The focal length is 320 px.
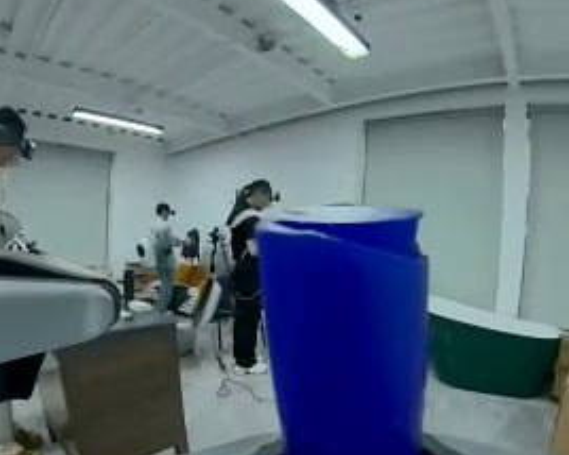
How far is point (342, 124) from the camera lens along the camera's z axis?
12.496 feet

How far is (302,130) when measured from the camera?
13.810 feet

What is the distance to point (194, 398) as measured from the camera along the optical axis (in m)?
2.198

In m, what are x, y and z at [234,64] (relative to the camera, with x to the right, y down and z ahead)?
(-0.566, -1.702, 3.355)

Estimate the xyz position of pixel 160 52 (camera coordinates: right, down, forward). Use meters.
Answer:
(-1.282, -1.746, 3.129)

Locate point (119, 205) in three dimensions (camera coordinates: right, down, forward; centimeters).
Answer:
(-259.0, -39.1, 506.7)

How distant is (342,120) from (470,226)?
1966 millimetres

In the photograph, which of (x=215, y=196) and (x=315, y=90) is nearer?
(x=315, y=90)

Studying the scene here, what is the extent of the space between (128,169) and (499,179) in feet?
16.982

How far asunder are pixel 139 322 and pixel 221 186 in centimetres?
401.8

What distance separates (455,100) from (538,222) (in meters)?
1.495

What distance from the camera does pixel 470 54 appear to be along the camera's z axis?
248.2 centimetres

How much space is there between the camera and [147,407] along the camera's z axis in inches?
46.98

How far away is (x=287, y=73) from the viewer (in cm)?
305.2

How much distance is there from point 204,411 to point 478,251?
2.785m

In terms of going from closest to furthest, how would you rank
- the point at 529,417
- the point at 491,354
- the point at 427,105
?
the point at 529,417, the point at 491,354, the point at 427,105

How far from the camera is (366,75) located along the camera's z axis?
10.635 feet

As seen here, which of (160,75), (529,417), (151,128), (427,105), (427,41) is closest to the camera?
(529,417)

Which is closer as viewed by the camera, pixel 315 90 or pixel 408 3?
pixel 408 3

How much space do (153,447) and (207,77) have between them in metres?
3.617

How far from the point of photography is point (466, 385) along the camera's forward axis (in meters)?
2.026

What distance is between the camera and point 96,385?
1049mm
